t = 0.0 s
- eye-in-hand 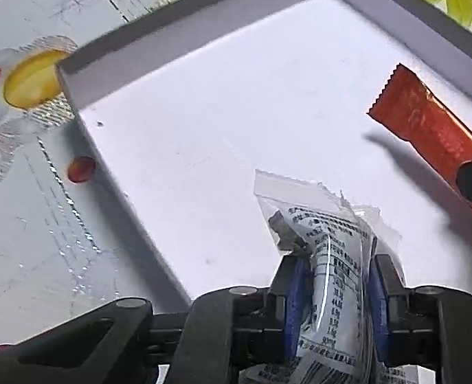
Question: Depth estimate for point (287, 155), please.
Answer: 260 mm

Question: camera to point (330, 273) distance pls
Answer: 142 mm

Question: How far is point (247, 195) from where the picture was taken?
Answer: 249 mm

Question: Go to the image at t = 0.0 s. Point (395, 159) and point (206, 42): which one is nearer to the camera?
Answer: point (395, 159)

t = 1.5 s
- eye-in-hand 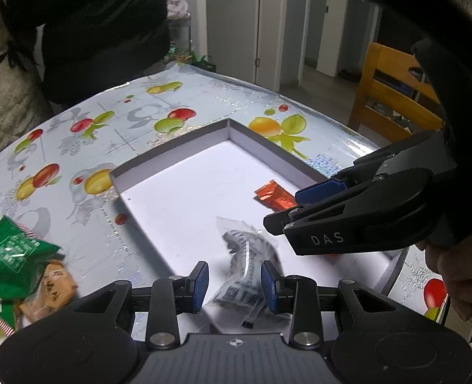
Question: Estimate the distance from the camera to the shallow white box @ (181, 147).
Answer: 332 mm

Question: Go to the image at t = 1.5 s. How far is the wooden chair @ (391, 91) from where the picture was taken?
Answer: 686 mm

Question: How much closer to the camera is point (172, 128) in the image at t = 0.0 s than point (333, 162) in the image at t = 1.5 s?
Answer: 71 mm

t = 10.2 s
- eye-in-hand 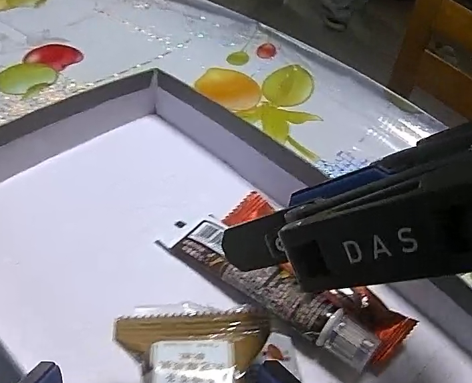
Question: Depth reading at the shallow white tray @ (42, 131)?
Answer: 300 mm

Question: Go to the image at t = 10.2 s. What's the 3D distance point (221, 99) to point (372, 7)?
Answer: 3068 mm

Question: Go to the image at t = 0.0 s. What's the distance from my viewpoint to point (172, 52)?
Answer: 300 mm

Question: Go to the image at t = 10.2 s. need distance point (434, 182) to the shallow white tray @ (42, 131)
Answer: 258 mm

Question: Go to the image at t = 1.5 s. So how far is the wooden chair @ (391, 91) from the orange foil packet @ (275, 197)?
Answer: 742 mm

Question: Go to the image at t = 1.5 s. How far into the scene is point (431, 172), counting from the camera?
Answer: 85 mm

